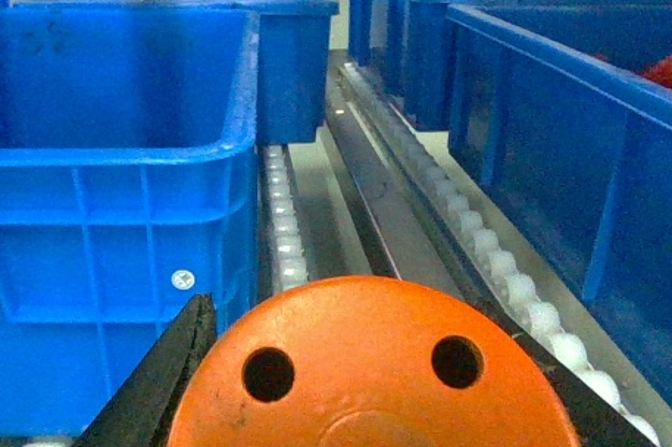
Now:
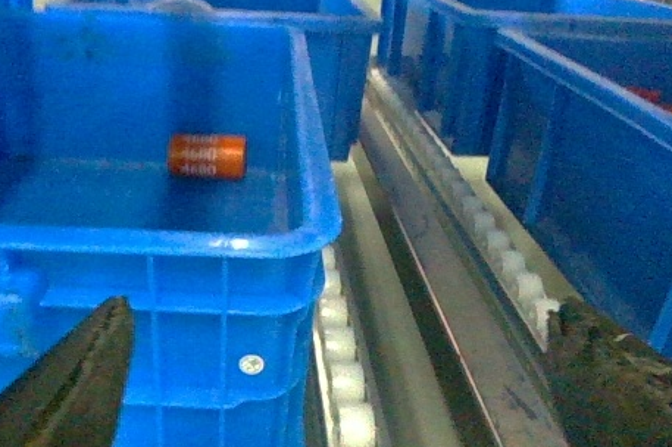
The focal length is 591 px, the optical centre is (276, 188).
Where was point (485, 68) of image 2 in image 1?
[442, 44]
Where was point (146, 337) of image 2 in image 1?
[81, 252]
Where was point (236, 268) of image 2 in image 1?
[157, 179]
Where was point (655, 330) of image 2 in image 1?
[592, 261]
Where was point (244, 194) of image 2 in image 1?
hidden
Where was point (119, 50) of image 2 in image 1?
[86, 42]
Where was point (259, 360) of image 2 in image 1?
[190, 275]
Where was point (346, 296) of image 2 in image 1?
[307, 257]
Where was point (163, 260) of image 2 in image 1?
[89, 173]
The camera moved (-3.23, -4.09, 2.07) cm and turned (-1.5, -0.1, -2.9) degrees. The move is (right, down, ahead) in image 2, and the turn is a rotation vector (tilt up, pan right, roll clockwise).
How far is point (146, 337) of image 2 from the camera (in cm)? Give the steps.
Same point in image 1: (81, 252)
Lens distortion: small
With the camera's turn undone = (81, 252) rotated by (1.5, 0.1, 2.9) degrees = (80, 226)
Shift in y = 226 - 337 = -111 px
Pixels from centre = 226 - 188 = 38 px
Depth = (focal length * move down - pixels from centre * move ahead) / shift = (591 * (-4.09) - 38 * 2.07) / (-111) = (-2417.19 - 78.66) / (-111) = -2495.85 / (-111) = 22.5 cm
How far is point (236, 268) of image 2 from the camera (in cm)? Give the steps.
Same point in image 1: (157, 179)
Lens distortion: small
With the camera's turn undone = (157, 179) rotated by (1.5, 0.1, 2.9) degrees = (159, 158)
Shift in y = 158 - 268 = -110 px
Pixels from centre = 158 - 188 = -30 px
Depth = (focal length * move down - pixels from centre * move ahead) / shift = (591 * (-4.09) - (-30) * 2.07) / (-110) = (-2417.19 - (-62.1)) / (-110) = -2355.09 / (-110) = 21.4 cm
